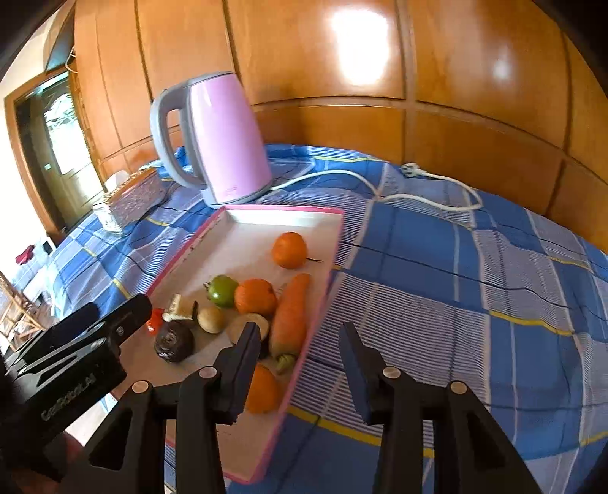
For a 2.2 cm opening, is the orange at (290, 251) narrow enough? no
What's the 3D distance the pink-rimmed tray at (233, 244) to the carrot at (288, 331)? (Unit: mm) 179
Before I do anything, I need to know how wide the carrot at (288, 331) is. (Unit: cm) 2.7
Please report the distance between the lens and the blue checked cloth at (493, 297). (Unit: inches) 7.9
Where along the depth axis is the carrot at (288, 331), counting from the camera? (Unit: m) 0.173
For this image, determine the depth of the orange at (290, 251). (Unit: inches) 9.6
